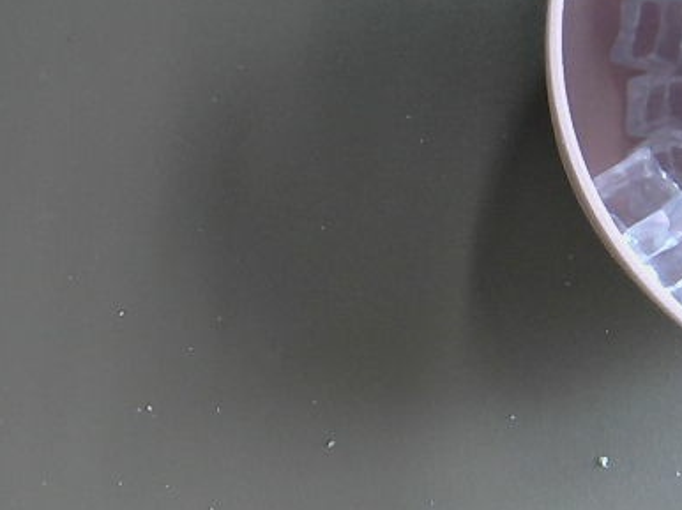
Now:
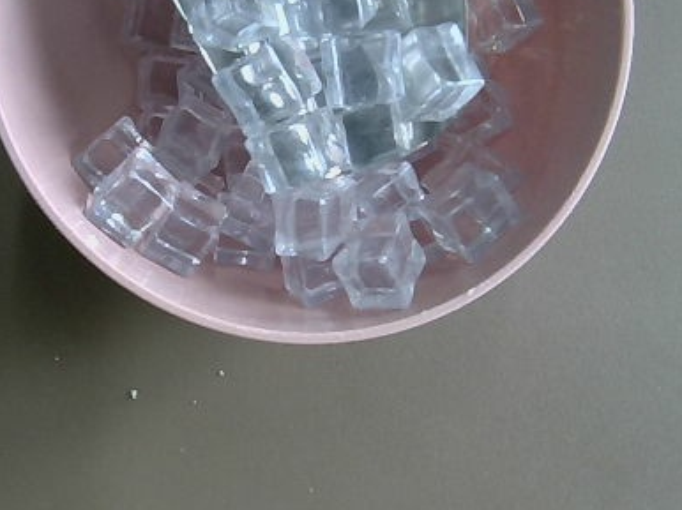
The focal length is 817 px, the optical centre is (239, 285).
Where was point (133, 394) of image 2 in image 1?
[603, 461]
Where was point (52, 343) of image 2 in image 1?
[507, 399]
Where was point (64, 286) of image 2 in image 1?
[522, 336]
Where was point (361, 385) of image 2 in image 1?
out of view
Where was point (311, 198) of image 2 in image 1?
out of view
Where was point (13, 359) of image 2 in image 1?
[463, 415]
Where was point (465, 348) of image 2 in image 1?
out of view
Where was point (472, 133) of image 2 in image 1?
out of view
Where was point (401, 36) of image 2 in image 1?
out of view
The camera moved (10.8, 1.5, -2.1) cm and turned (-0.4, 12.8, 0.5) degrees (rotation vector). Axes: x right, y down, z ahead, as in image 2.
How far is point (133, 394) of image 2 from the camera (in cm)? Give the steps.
Same point in image 1: (603, 461)
Lens distortion: small
With the camera's turn undone = (603, 461) rotated by (0.4, -12.8, -0.5) degrees = (402, 441)
Parallax in x = 402 - 133 = 269 px
Pixels from centre = 402 - 239 = 163 px
Depth = (focal length * move right - pixels from centre * move ahead) / parallax = (817 * 10.8 - 163 * (-2.1)) / 269 = (8823.6 - (-342.3)) / 269 = 9165.9 / 269 = 34.1 cm
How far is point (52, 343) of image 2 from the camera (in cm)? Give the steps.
Same point in image 1: (507, 399)
Lens distortion: small
With the camera's turn undone = (507, 399) rotated by (0.4, -12.8, -0.5) degrees = (316, 387)
Parallax in x = 316 - 52 = 264 px
Pixels from centre = 316 - 239 = 77 px
Depth = (focal length * move right - pixels from centre * move ahead) / parallax = (817 * 10.8 - 77 * (-2.1)) / 264 = (8823.6 - (-161.7)) / 264 = 8985.3 / 264 = 34.0 cm
